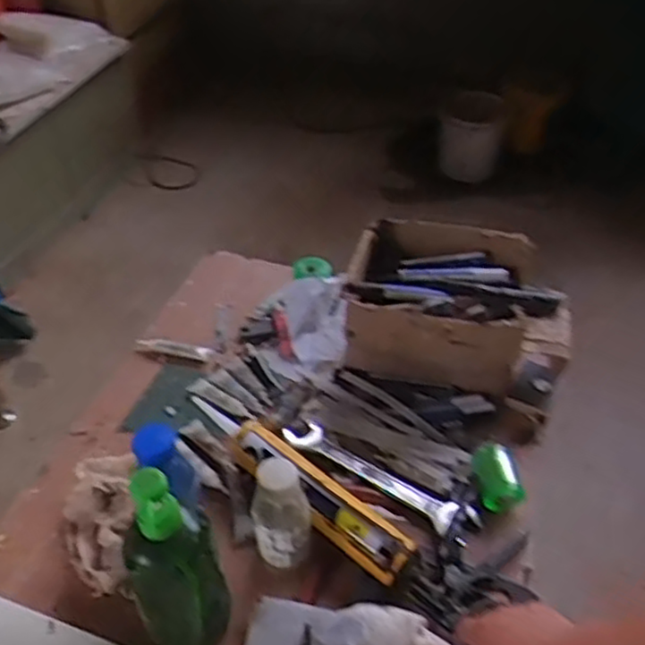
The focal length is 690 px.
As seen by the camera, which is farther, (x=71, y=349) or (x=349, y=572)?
(x=71, y=349)

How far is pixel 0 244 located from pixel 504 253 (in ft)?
5.66

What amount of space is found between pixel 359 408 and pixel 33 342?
5.007 ft

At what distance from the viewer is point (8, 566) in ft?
2.57

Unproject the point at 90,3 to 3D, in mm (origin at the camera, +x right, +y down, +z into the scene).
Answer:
(-852, -1174, 2549)

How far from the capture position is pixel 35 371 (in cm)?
201.5

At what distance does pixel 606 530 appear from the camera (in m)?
1.86

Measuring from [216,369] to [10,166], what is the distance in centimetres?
150.6

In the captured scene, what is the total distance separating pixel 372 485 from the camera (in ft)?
2.74

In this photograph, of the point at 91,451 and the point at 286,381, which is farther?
the point at 286,381

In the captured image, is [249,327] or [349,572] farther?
[249,327]

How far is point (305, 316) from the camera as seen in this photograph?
104.5 cm

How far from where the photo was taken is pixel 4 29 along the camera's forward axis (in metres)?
2.31

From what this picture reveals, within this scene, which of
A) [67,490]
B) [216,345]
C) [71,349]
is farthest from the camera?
[71,349]

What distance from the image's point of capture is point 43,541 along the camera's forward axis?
0.79m

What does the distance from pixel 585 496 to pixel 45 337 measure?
1.63m

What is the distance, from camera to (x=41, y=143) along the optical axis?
2.21 metres

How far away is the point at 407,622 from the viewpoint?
0.70m

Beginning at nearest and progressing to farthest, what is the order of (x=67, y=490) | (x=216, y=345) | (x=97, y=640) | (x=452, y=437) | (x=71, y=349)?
(x=97, y=640)
(x=67, y=490)
(x=452, y=437)
(x=216, y=345)
(x=71, y=349)

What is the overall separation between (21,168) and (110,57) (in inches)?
28.65

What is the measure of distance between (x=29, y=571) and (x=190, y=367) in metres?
0.33

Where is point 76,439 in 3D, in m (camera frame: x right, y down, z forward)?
(-0.318, 0.152, 0.896)

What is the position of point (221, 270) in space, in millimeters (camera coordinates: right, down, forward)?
(-171, -88, 1171)
